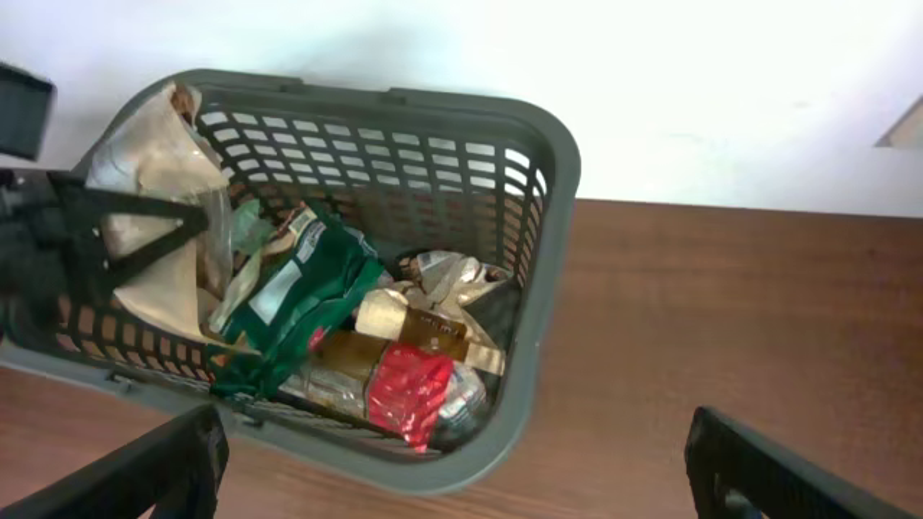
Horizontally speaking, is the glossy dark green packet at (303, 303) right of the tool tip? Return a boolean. False
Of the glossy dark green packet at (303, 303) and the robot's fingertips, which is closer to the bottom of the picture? The robot's fingertips
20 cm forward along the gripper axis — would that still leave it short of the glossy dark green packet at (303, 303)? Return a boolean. True
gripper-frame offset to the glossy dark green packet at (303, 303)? 14.6 cm left; 14.9 cm down; 30.7 cm forward
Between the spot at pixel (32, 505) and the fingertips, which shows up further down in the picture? The spot at pixel (32, 505)
